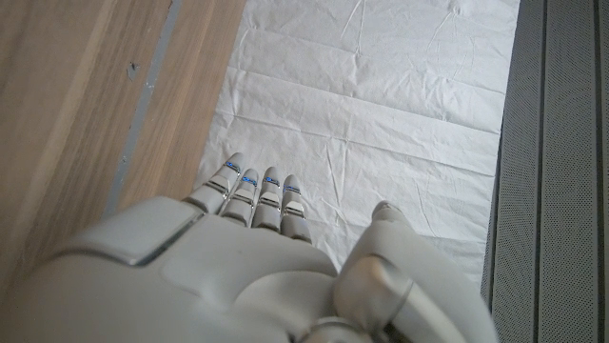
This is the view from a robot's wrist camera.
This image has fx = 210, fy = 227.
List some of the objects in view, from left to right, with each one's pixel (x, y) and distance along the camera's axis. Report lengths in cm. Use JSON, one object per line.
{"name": "brown wooden panel", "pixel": [167, 153], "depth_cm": 32.6}
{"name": "white creased sheet", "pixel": [365, 102], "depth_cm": 58.2}
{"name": "grey perforated panel", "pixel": [486, 285], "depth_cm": 123.3}
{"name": "grey perforated panel", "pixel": [513, 292], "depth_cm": 110.5}

